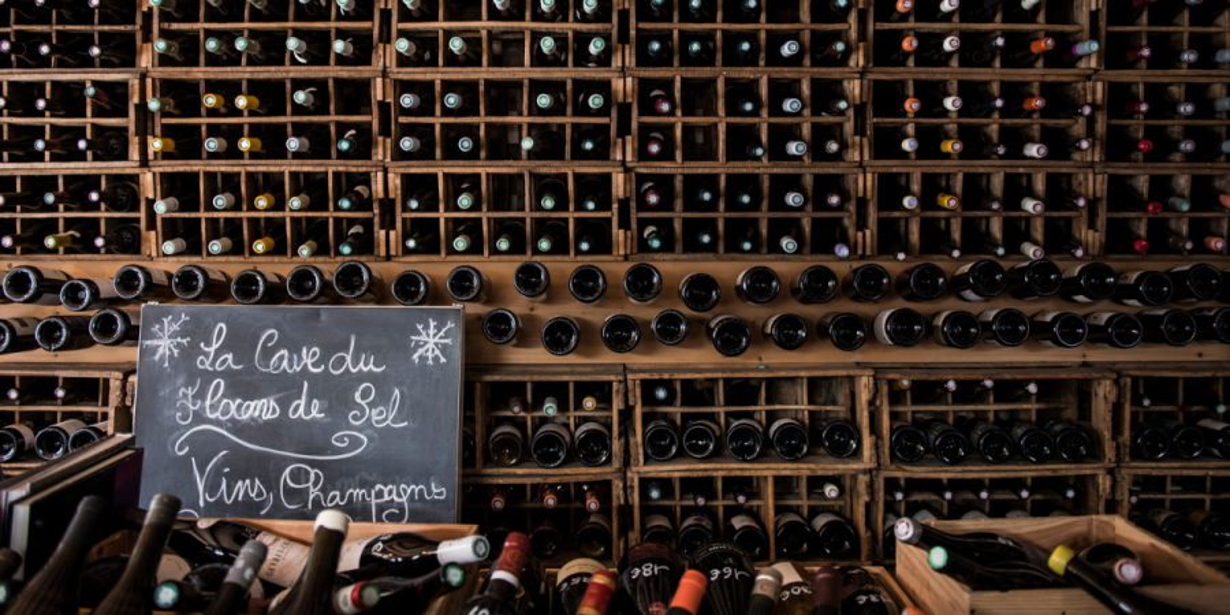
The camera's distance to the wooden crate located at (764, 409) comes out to 1243 mm.
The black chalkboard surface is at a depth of 1180 mm.
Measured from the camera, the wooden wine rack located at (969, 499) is 1299 mm away.
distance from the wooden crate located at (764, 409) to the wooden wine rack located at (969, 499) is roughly 480 mm
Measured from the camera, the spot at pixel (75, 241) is 1299 mm away.
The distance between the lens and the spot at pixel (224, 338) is 1199 mm.
